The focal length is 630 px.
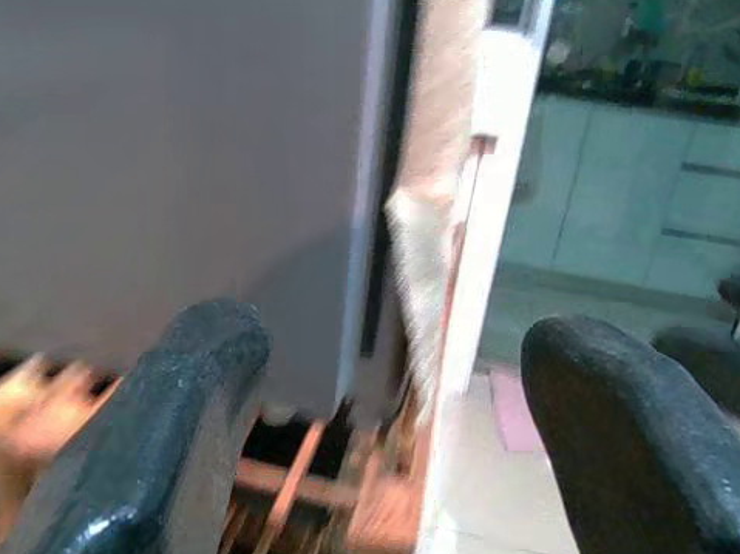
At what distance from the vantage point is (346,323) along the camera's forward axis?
40.3cm

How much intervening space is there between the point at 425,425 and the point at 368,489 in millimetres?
57

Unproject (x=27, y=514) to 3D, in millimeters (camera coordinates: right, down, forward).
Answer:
(-32, 22, 57)

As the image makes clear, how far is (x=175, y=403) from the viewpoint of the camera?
67 millimetres

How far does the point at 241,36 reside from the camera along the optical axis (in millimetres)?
336

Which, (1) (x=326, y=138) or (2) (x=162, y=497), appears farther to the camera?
(1) (x=326, y=138)

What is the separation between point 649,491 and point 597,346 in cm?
2.1

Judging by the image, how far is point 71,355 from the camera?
1.506 feet

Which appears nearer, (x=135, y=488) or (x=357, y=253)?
(x=135, y=488)

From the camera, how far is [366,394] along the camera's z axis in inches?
16.80

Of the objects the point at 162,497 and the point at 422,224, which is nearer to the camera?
the point at 162,497

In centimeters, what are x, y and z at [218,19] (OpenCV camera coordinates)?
(-8.2, -13.9, 33.4)

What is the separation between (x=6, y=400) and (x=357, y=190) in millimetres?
274

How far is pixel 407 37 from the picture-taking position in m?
0.325

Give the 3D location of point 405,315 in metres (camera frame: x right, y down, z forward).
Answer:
(0.021, 0.024, 0.387)

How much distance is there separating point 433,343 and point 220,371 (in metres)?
0.323

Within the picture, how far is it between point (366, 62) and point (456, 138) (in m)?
0.064

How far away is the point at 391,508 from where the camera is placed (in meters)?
0.385

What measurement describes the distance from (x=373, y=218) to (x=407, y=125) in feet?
0.190

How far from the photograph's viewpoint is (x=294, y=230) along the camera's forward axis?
14.95 inches

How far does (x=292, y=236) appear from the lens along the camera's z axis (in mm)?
382
